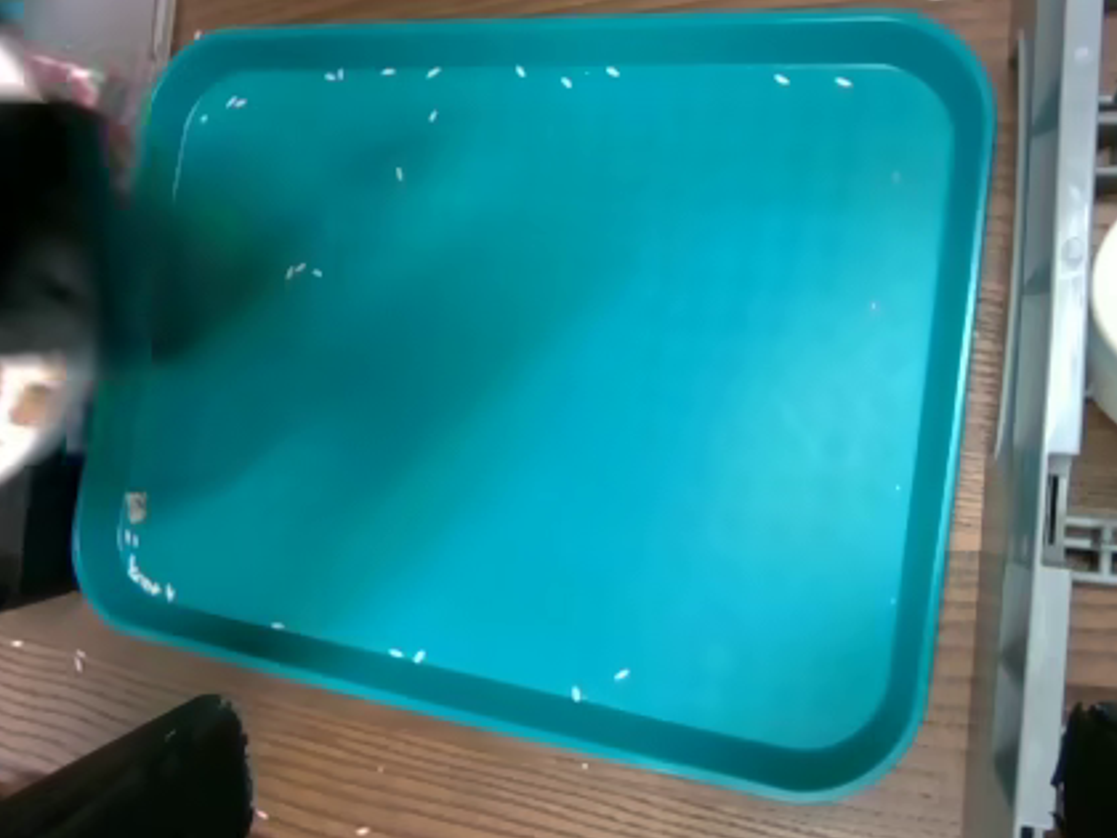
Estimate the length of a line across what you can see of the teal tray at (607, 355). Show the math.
True size ≈ 30.3 cm
Opposite edges: (488, 727), (570, 19)
Apparent size = √((570 - 488)² + (727 - 19)²) = 713 px
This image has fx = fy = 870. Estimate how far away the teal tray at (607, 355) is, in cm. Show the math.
Distance = focal length × true size / apparent size = 870 × 30.3 / 713 = 37.0 cm
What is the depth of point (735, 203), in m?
0.35
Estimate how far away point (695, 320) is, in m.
0.35
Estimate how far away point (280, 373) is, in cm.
41.5
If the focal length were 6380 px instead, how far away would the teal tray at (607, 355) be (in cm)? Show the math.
Distance = focal length × true size / apparent size = 6380 × 30.3 / 713 = 271.1 cm
